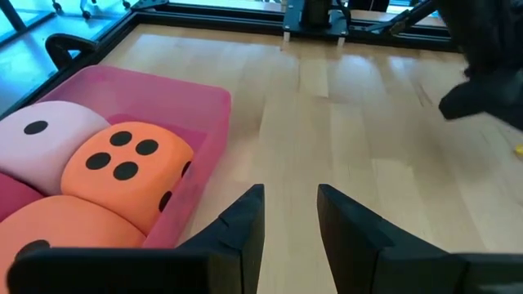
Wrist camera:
**Calculate the distance from the pink die located at (37, 143) to the orange die located at (127, 167). I need it in millimetres. Tell me briefly.**
I get 79 millimeters.

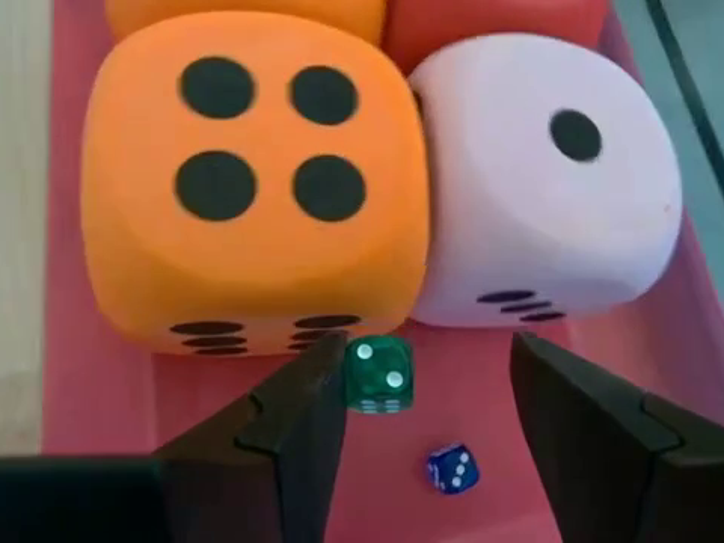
**Calculate the distance from the small green die located at (380, 374) to the small blue die located at (451, 468). I need it in millimetres. Tell me briefly.**
I get 90 millimeters.

